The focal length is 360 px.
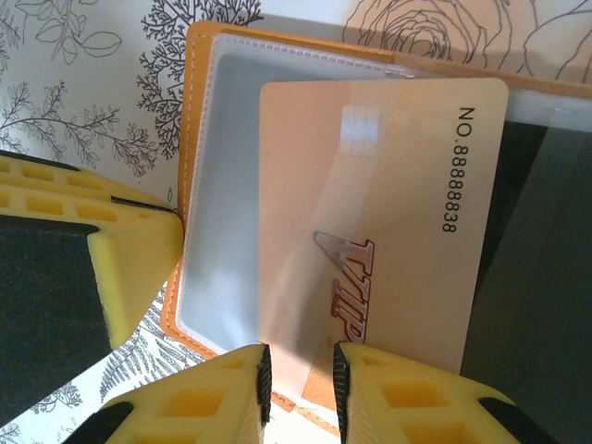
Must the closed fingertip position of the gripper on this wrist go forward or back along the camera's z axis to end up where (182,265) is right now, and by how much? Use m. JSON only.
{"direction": "forward", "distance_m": 0.028}

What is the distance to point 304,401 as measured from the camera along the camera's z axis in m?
0.104

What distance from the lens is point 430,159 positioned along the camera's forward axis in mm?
73

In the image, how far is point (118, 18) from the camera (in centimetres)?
12.1

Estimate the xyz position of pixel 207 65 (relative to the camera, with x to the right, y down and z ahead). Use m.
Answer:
(-0.027, -0.046, 0.105)

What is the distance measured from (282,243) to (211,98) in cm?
4.6

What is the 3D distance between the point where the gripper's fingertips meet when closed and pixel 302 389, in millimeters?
16

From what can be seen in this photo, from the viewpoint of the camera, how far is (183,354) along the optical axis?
13.6cm

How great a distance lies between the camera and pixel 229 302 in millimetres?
112

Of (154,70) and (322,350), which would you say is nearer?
(322,350)

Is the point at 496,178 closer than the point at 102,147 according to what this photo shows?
Yes

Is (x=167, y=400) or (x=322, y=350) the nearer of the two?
(x=167, y=400)

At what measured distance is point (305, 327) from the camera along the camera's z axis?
9.8cm

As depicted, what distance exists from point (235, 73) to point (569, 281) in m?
0.091

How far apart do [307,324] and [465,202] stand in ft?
0.167

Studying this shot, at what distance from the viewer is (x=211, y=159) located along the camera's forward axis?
4.17 inches

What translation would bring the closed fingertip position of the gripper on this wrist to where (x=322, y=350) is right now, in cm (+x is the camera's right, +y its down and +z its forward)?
(0.5, -0.1, 0.3)

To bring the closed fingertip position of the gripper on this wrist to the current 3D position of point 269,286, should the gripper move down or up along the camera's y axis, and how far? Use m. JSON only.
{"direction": "up", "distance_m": 0.017}

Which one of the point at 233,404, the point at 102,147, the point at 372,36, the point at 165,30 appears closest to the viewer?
the point at 233,404

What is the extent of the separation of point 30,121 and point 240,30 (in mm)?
115

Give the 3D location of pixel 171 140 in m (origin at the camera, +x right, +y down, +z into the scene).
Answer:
(-0.042, -0.027, 0.120)

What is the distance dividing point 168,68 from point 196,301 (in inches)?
2.99

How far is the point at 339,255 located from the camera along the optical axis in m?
0.088

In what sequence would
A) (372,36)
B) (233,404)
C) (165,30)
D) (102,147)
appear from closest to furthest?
1. (233,404)
2. (372,36)
3. (165,30)
4. (102,147)

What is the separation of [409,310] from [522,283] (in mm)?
23

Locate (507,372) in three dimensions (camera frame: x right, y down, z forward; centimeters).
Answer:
(4.6, 3.3, 7.8)

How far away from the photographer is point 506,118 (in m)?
0.068
